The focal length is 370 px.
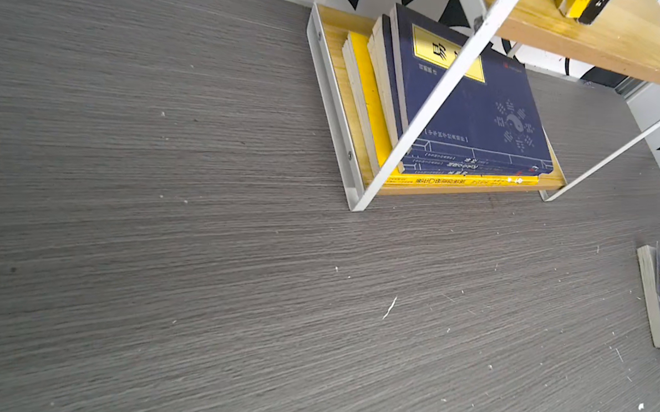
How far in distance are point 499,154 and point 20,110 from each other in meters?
0.365

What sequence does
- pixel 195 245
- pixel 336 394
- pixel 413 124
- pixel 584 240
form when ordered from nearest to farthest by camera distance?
pixel 413 124 < pixel 336 394 < pixel 195 245 < pixel 584 240

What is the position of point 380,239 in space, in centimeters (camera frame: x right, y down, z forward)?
(5.0, 2.9, 34.8)

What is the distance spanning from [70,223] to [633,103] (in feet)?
3.243

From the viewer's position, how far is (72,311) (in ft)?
0.861

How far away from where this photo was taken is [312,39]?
426mm

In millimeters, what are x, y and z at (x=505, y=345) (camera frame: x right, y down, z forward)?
(174, 130, 334)

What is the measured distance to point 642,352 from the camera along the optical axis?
387mm

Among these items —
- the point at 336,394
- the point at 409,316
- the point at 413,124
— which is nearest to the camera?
the point at 413,124

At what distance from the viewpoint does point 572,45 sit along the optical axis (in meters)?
0.204

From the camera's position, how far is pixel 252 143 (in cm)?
35.2

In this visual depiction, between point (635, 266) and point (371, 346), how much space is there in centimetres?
44.4

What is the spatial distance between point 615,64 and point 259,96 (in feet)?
0.980

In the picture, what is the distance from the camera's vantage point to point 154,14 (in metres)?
0.382

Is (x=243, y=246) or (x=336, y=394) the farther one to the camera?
(x=243, y=246)

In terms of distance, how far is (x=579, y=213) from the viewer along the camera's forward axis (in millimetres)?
467

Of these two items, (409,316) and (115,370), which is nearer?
(115,370)

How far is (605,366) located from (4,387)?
500 millimetres

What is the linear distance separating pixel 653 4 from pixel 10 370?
546mm

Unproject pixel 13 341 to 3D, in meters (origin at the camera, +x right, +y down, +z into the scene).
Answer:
(-0.167, 0.071, 0.249)

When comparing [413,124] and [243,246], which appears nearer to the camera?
[413,124]

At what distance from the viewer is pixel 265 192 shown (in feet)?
1.099

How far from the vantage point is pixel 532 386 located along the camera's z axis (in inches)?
12.66
